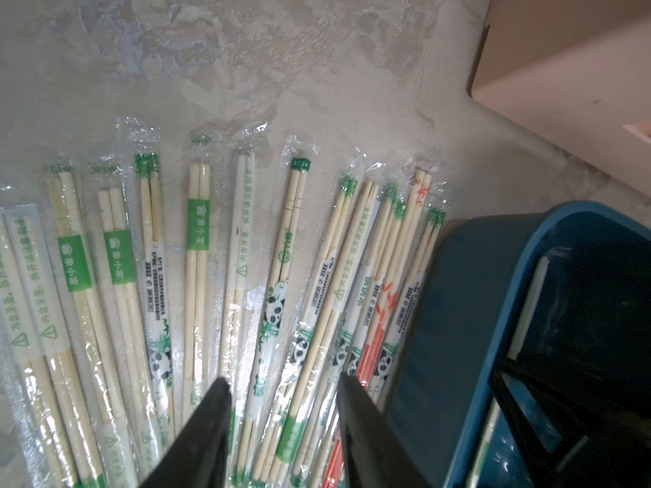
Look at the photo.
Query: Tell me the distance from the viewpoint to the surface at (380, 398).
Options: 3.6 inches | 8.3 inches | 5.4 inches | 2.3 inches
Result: 8.3 inches
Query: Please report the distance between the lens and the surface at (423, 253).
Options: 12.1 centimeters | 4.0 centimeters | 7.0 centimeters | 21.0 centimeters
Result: 21.0 centimeters
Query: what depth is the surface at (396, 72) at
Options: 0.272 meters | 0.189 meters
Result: 0.189 meters
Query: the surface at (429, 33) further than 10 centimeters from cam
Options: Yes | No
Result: Yes
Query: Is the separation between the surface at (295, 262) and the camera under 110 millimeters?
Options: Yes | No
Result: No
